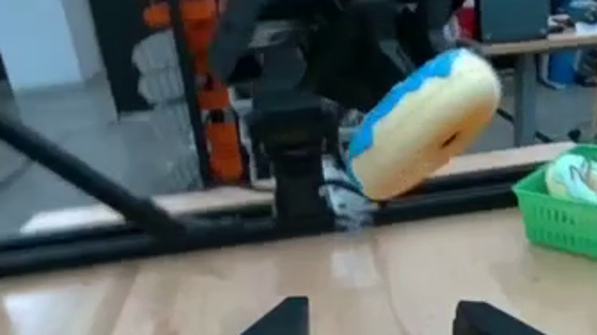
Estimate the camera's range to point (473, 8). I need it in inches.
82.3 inches

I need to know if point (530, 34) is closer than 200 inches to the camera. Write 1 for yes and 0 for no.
1

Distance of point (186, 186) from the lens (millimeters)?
2885 millimeters

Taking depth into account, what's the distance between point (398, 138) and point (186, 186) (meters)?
2.704 meters

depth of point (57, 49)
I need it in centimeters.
490.9 centimeters

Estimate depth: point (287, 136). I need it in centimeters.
57.9 centimeters

